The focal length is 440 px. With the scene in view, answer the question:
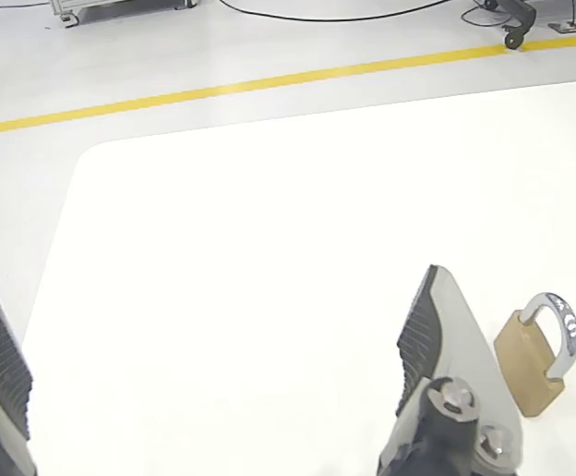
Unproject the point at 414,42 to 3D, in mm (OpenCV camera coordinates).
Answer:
(587, -913, 2174)

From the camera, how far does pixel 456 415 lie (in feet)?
0.27

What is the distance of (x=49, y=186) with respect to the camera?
1.52 meters

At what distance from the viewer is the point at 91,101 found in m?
1.97

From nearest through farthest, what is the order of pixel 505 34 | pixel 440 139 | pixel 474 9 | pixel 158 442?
pixel 158 442 < pixel 440 139 < pixel 505 34 < pixel 474 9

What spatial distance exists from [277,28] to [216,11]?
1.673 feet

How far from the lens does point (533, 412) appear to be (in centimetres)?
24.2

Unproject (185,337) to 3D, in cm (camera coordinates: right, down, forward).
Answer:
(-6.7, 6.5, 28.2)

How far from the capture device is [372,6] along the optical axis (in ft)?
8.27

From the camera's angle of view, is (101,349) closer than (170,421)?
No

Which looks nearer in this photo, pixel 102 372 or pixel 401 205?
pixel 102 372

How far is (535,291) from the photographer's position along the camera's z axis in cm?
30.2

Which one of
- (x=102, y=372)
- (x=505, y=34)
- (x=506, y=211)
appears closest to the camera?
(x=102, y=372)

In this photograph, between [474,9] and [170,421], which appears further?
[474,9]

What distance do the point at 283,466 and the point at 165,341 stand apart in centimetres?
10.6

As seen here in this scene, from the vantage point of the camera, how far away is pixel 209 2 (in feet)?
9.17

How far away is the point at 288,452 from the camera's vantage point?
0.23m

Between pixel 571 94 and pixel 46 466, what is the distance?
533mm

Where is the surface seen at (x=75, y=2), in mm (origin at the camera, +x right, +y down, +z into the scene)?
(-1366, -1538, 2668)

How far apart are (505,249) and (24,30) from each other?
136.13 inches

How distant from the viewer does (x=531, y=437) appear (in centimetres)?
24.0

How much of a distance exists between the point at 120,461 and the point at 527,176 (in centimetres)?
36.1

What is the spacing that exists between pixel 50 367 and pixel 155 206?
6.28 inches
